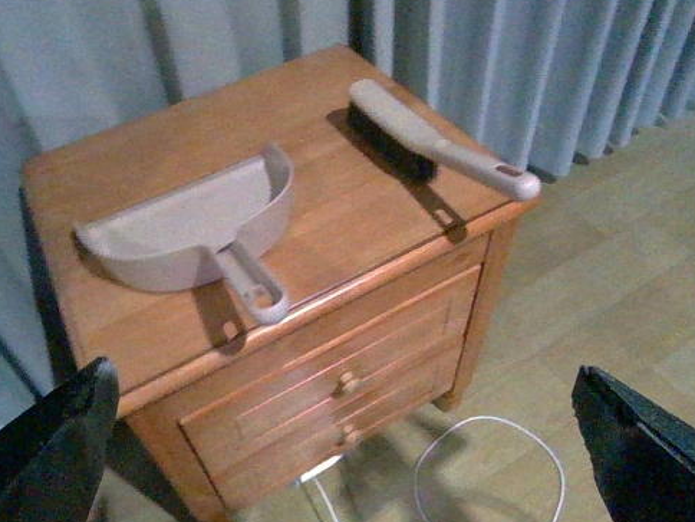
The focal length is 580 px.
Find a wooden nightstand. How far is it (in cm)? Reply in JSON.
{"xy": [388, 265], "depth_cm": 53.7}
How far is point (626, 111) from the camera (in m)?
1.240
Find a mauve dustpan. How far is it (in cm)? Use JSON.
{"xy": [229, 214], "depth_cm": 60.1}
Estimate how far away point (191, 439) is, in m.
0.573
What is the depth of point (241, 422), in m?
0.597
